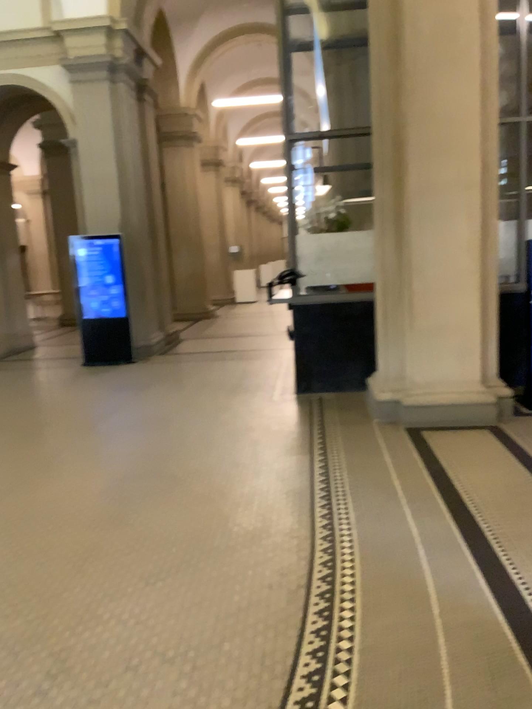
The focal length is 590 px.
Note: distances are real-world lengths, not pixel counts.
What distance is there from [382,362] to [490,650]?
293cm

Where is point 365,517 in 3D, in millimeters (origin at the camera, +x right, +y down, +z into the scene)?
(519, 871, 3123)

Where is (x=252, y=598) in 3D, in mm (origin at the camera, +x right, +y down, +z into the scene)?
(-62, 1017, 2457)

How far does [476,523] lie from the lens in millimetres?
2994

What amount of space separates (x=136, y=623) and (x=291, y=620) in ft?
2.01

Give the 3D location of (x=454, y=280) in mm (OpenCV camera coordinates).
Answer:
(1452, -564, 4605)

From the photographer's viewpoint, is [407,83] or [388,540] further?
[407,83]

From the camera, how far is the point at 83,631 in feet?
7.58

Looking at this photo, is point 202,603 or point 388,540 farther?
point 388,540

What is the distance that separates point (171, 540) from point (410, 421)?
237 centimetres

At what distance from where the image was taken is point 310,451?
165 inches

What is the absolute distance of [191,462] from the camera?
13.5ft

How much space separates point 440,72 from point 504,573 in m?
3.54

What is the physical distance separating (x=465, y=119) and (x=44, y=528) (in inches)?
156

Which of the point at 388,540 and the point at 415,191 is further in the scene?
the point at 415,191

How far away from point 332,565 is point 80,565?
1.19m

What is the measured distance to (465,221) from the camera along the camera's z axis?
453 centimetres

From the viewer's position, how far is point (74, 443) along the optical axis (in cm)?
468

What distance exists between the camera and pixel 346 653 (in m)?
2.10

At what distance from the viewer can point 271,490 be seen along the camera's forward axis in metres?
3.55

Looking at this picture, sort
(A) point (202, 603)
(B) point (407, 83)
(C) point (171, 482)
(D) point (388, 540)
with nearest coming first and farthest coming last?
(A) point (202, 603) < (D) point (388, 540) < (C) point (171, 482) < (B) point (407, 83)

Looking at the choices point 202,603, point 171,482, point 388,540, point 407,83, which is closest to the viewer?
point 202,603

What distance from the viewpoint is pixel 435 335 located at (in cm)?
468
